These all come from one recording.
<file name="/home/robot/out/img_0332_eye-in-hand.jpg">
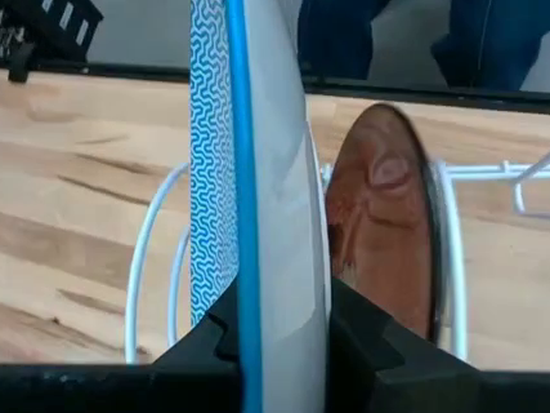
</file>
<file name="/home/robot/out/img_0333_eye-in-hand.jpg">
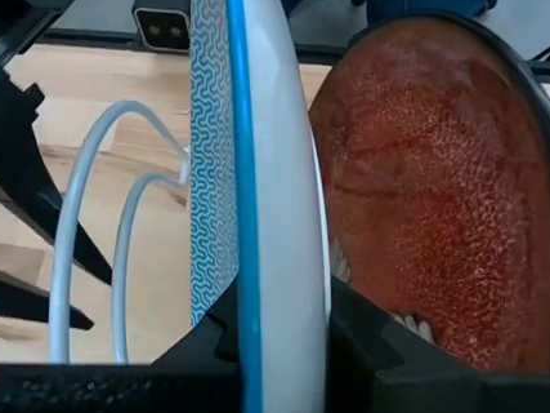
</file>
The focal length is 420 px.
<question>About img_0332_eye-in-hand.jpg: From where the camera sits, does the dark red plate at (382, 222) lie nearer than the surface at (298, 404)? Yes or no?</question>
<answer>no</answer>
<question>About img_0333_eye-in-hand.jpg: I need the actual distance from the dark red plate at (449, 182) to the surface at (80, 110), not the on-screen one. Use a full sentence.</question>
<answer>distance from the dark red plate at (449, 182) to the surface at (80, 110) is roughly 0.309 meters</answer>
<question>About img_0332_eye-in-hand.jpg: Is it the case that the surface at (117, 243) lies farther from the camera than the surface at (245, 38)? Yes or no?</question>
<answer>yes</answer>
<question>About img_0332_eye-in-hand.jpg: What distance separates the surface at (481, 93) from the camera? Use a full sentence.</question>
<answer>From where the picture was taken, the surface at (481, 93) is about 0.386 meters away.</answer>
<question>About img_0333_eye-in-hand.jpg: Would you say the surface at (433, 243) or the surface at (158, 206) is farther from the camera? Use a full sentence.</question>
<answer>Comparing how far the surface at (433, 243) and the surface at (158, 206) are from the camera, the farther is the surface at (158, 206).</answer>
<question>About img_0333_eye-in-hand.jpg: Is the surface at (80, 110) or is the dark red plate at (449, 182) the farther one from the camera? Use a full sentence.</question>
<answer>Measured from the camera, the farther of the surface at (80, 110) and the dark red plate at (449, 182) is the surface at (80, 110).</answer>
